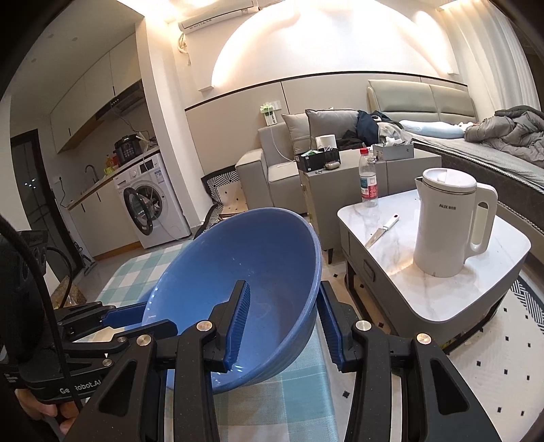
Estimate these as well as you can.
Work out how far the point at column 271, row 326 is from the camera's viewpoint. Give it in cm. Return JSON.
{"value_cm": 16.9}
whats closer to the camera the point at column 279, row 78 or the point at column 414, row 226
Return JSON.
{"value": "point at column 414, row 226"}
Between the point at column 397, row 148 and the point at column 157, row 240, which is further from where the shot was taken? Return JSON.
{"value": "point at column 157, row 240"}
